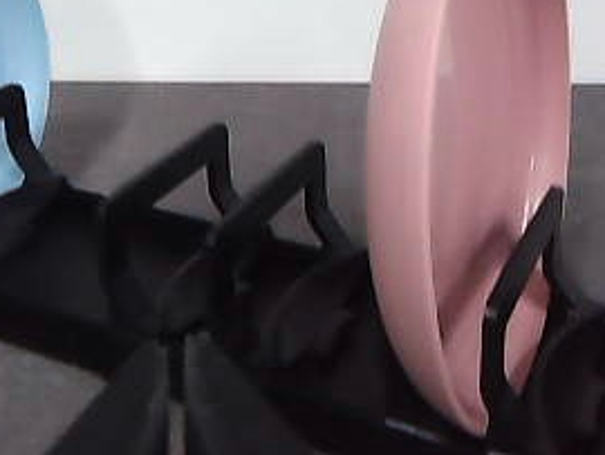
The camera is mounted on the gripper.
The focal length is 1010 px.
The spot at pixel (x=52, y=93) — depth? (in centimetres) 72.2 cm
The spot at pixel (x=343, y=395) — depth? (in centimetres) 41.6 cm
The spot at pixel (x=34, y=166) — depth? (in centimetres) 53.7 cm
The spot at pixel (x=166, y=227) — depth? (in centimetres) 52.2 cm
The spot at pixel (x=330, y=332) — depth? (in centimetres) 43.9 cm
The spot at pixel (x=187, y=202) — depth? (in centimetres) 57.5 cm
